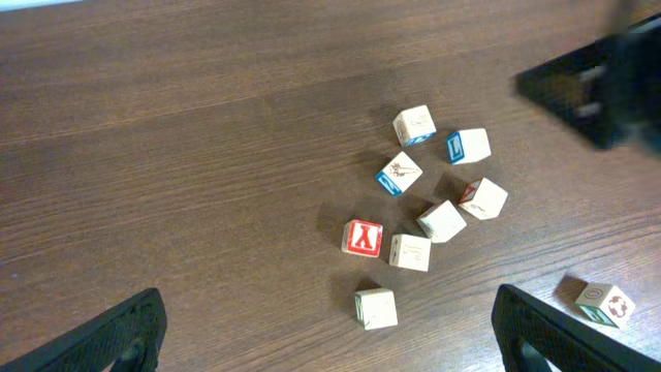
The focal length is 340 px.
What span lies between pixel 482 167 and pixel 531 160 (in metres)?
0.064

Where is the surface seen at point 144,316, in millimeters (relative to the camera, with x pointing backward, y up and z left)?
(-85, -33, 48)

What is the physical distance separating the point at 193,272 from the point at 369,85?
0.886 ft

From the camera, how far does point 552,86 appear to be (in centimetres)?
22.3

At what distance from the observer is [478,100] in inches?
15.68

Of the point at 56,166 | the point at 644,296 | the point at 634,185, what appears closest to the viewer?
the point at 56,166

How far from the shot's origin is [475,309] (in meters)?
0.345

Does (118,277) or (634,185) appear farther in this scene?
(634,185)

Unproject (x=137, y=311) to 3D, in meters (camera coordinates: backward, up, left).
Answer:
(-0.082, -0.031, 0.048)

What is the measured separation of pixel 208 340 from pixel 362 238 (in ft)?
0.555

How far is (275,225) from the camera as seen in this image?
0.335 metres

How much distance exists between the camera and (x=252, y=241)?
1.078 ft

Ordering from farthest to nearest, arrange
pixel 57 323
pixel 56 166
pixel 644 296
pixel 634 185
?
pixel 634 185 → pixel 644 296 → pixel 56 166 → pixel 57 323

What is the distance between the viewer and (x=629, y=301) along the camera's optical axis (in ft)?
1.110

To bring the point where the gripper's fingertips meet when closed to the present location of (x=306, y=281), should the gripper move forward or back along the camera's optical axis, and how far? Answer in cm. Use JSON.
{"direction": "forward", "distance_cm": 23.2}

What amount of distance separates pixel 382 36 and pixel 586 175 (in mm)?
295

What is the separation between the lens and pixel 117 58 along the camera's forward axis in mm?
347

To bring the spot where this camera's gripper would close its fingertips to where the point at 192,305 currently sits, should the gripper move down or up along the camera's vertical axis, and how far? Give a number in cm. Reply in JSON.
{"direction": "down", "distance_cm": 7.6}

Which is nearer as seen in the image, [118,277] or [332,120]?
[118,277]

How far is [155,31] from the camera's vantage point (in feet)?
1.177

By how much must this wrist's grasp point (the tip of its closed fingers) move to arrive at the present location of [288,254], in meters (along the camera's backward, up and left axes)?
(-0.235, -0.033, 0.042)

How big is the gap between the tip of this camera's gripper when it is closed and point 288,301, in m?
0.242

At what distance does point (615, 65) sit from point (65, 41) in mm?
465

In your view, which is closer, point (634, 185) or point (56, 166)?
point (56, 166)

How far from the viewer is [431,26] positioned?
16.17 inches

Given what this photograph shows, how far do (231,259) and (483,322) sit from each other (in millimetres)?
264

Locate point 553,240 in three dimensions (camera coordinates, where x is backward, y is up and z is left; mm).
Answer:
(-374, -60, -249)
